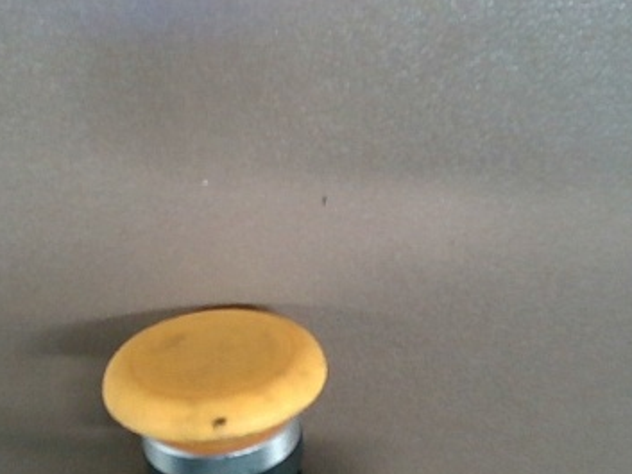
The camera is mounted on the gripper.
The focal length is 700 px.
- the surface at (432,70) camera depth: 12.7cm
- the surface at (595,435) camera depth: 15.5cm
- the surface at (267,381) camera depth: 10.7cm
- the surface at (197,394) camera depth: 10.4cm
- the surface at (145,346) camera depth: 11.7cm
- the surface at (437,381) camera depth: 14.6cm
